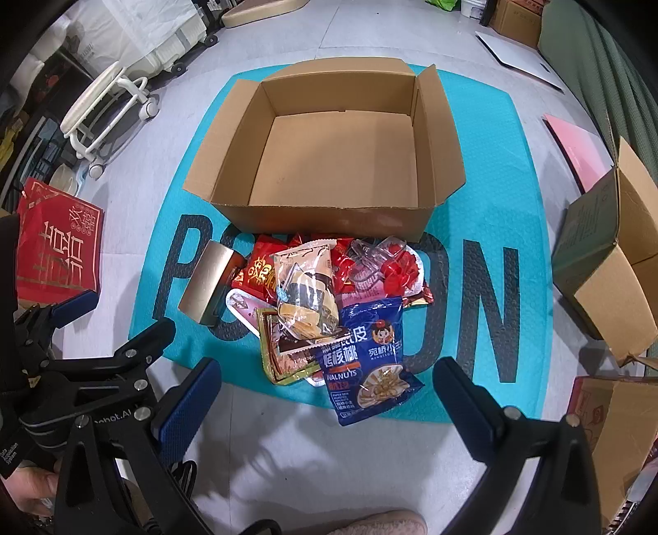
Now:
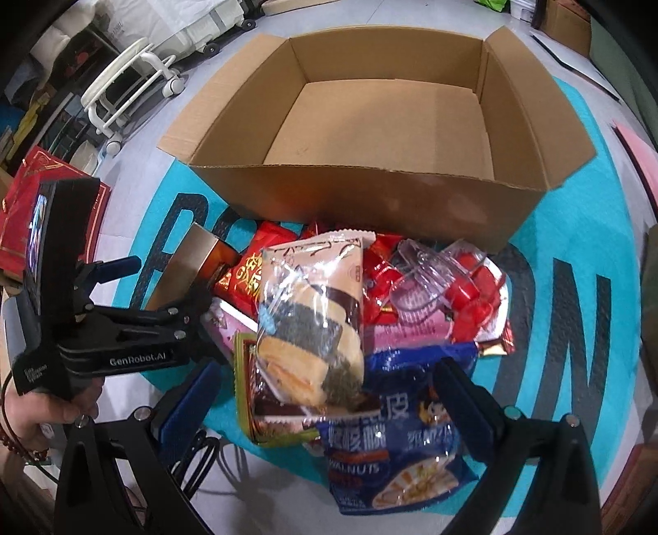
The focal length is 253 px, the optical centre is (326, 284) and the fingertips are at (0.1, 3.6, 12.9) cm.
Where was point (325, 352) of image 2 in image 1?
[316, 307]
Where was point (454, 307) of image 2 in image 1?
[385, 277]
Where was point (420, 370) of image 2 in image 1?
[370, 313]
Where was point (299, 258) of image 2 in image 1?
[295, 259]
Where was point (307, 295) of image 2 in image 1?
[303, 278]
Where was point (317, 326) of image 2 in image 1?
[311, 294]
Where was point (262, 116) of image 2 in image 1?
[248, 155]
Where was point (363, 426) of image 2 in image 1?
[342, 347]
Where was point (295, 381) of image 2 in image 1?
[303, 325]
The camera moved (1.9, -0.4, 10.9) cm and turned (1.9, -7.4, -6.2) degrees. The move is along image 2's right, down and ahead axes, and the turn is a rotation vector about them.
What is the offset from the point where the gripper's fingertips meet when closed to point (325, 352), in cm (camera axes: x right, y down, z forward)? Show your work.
Match in image 1: (316, 307)
Lens distortion: small
Corrected for the turn = (316, 307) rotated by (-1.9, 7.4, 6.2) degrees = (346, 316)
Parallax in y = 316 − 352 = -36 px
Pixels from centre = 316 − 284 = 32 px
Depth = (focal length × move down − pixels from centre × move ahead) / parallax = (253 × (-0.4) − 32 × 10.9) / (-36) = (-101.2 − 348.8) / (-36) = -450 / (-36) = 12.5 cm
Right of the camera = (x − centre x) × depth / focal length = (325 − 326) × 12.5 / 253 = 0.0 cm
Down from the camera = (y − centre y) × depth / focal length = (352 − 284) × 12.5 / 253 = 3.4 cm
Offset = (right, down, depth) − fingertips = (0.0, 3.4, 12.5) − (0.1, 3.6, 12.9) = (-0.1, -0.2, -0.4) cm
Between the fingers? yes
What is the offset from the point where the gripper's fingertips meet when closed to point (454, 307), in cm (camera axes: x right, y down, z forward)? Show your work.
Match in image 1: (385, 277)
Lens distortion: too large to triangulate
Estimated depth ≈ 13.3 cm
Right of the camera ≈ 7.4 cm
Down from the camera ≈ 1.3 cm
Offset = (right, down, depth) − fingertips = (7.4, 1.3, 13.3) − (0.1, 3.6, 12.9) = (7.3, -2.3, 0.4) cm
Between the fingers? no
